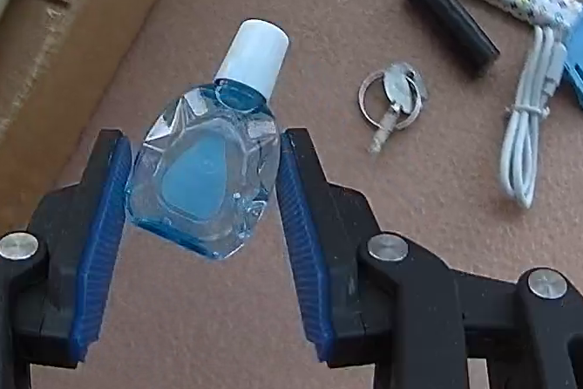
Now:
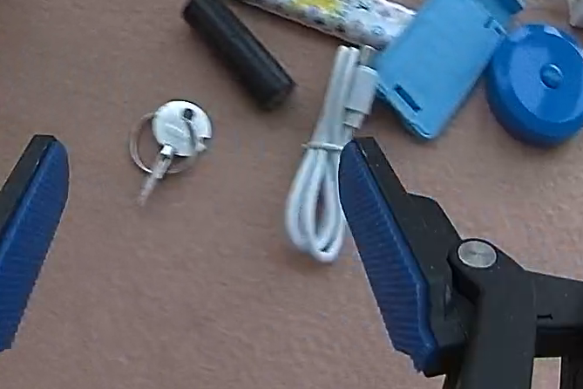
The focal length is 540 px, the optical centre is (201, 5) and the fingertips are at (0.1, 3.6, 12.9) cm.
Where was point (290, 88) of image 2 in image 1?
[495, 60]
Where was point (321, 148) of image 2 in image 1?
[526, 111]
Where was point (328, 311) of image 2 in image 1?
[521, 256]
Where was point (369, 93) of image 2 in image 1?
[561, 68]
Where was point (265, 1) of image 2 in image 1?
out of view
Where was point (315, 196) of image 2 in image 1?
[521, 152]
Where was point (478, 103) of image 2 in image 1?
out of view
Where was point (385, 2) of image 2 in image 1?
out of view
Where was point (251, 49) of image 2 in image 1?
[466, 22]
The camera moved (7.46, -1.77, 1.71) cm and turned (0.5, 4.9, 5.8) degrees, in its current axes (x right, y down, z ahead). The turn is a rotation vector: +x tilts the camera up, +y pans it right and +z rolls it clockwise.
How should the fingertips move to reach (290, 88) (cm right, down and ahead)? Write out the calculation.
Same point in image 1: (495, 60)
Lens distortion: too large to triangulate
Estimated depth ≈ 19.2 cm
Right of the camera = (x - centre x) * depth / focal length = (290 - 201) * 19.2 / 540 = 3.2 cm
Down from the camera = (y - centre y) * depth / focal length = (88 - 5) * 19.2 / 540 = 3.0 cm
Offset = (right, down, depth) - fingertips = (3.2, 3.0, 19.2) - (0.1, 3.6, 12.9) = (3.1, -0.6, 6.3) cm
Would the fingertips close on that exact spot? no
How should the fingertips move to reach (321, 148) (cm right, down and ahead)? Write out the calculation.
Same point in image 1: (526, 111)
Lens distortion: too large to triangulate
Estimated depth ≈ 17.5 cm
Right of the camera ≈ 4.1 cm
Down from the camera ≈ 4.8 cm
Offset = (right, down, depth) - fingertips = (4.1, 4.8, 17.5) - (0.1, 3.6, 12.9) = (4.0, 1.2, 4.6) cm
Would the fingertips close on that exact spot? no
